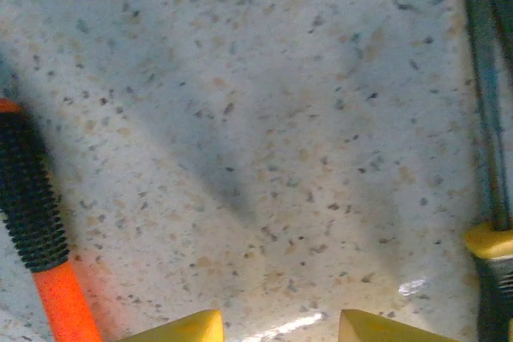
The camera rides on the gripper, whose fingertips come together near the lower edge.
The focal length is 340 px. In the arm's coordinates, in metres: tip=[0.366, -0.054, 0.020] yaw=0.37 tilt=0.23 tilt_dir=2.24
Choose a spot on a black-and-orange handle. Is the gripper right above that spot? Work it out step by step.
Black-and-orange handle: at (39, 241)
Where the gripper would land: (282, 308)
Gap right in the picture ≈ -0.067 m
Gap up in the picture ≈ 0.025 m
Picture right, in the arm's axes = (cos(yaw), sin(yaw)) = (cos(0.37), sin(0.37)) = (0.932, 0.362)
Picture up, in the arm's axes = (-sin(yaw), cos(yaw)) = (-0.362, 0.932)
Move = gap right × picture right + gap up × picture up = -0.067 × (0.932, 0.362) + 0.025 × (-0.362, 0.932) = (-0.071, -0.001) m
New position = tip + move = (0.366, -0.054) + (-0.071, -0.001) = (0.295, -0.055) m
Distance to move = √((-0.071)² + (-0.001)²) = 0.071 m
Lined up (within 0.02 m)? 0.071 ≥ 0.02, so no
